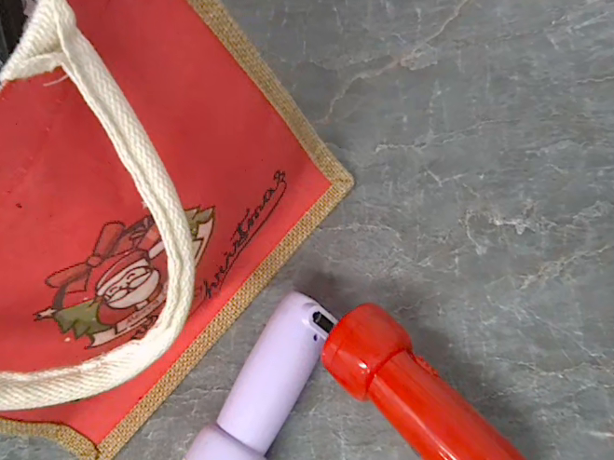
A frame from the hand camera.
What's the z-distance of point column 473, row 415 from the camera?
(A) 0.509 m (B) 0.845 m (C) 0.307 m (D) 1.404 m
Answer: (C) 0.307 m
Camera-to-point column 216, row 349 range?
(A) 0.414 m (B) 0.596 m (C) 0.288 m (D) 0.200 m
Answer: (A) 0.414 m
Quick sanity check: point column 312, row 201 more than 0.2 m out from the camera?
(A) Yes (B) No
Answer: (A) Yes
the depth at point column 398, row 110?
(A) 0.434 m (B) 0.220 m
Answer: (A) 0.434 m
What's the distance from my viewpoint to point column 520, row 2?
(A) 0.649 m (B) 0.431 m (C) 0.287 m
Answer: (B) 0.431 m
